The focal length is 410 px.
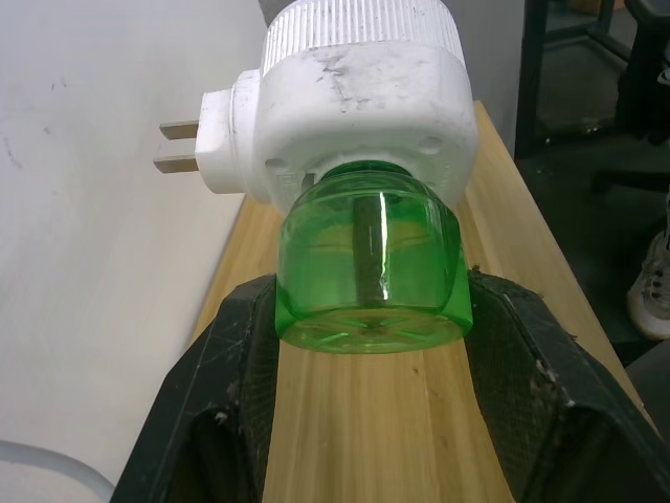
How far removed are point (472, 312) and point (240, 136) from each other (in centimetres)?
6.4

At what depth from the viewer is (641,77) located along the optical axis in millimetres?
794

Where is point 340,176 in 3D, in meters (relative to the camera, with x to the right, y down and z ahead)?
(0.001, -0.015, 0.084)

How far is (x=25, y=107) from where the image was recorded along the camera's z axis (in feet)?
0.667

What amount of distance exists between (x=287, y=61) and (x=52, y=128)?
193mm

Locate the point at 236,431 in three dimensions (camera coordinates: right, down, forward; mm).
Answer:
(-14, 26, 60)

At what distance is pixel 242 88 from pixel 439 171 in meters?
0.049

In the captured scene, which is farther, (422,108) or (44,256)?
(44,256)

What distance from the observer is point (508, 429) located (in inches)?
2.78

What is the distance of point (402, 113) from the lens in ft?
0.260

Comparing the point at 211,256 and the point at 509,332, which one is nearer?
the point at 509,332

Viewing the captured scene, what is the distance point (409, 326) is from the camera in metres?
0.080

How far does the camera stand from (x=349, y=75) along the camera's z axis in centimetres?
8.1

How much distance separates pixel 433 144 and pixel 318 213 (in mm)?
28

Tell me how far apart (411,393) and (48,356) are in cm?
19.5

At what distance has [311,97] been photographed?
8.1 cm

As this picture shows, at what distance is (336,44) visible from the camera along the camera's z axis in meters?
0.084

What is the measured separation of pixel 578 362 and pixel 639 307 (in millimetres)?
981

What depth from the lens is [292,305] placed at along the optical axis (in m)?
0.079

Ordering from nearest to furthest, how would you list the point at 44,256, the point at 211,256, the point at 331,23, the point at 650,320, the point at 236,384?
the point at 236,384, the point at 331,23, the point at 44,256, the point at 211,256, the point at 650,320

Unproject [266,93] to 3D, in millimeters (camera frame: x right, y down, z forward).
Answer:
(-15, -33, 88)

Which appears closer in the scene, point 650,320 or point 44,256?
point 44,256

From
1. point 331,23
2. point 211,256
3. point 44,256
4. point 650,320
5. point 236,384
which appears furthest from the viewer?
point 650,320
